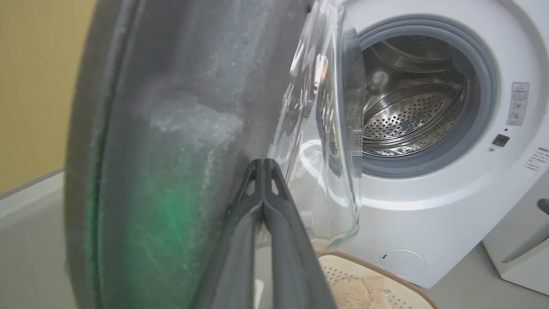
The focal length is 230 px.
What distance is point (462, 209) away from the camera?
50.6cm

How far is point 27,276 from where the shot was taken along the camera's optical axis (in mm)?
485

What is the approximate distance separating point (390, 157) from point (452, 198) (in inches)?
6.22

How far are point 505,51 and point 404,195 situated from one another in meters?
0.340

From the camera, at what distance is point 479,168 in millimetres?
473

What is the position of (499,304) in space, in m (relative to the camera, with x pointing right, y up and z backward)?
(0.696, -0.463, -0.667)

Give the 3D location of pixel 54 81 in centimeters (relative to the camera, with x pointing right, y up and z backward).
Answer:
(-61.1, 20.4, -58.1)

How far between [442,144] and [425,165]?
0.057 metres

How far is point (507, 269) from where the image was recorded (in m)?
0.735

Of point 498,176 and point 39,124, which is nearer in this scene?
point 498,176

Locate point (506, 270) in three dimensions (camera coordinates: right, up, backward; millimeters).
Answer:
(787, -393, -737)

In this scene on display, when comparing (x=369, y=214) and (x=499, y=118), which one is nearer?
(x=499, y=118)

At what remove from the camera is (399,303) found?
516mm

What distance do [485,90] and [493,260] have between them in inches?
29.91

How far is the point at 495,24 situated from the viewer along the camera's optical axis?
35.6cm

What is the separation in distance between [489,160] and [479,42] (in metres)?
0.241

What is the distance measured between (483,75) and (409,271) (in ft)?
1.733

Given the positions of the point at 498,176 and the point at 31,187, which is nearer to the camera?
the point at 498,176

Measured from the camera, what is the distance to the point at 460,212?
51.0cm

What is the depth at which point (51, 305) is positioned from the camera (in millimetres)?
451

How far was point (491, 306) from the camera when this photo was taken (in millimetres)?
657
